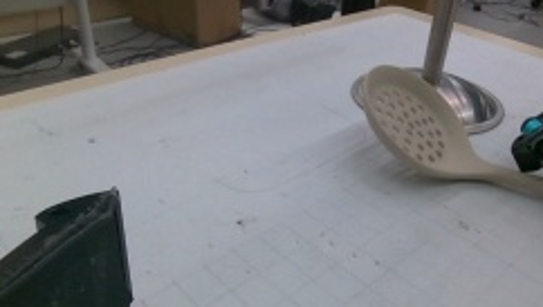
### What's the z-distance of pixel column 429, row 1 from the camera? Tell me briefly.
Around 2.53 metres.

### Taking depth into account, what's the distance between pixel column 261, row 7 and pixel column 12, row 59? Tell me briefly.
Around 1.21 metres, point to point.

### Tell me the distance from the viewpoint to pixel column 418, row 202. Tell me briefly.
I'd say 0.33 metres.

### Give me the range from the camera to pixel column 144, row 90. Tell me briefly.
Looks like 0.47 metres.

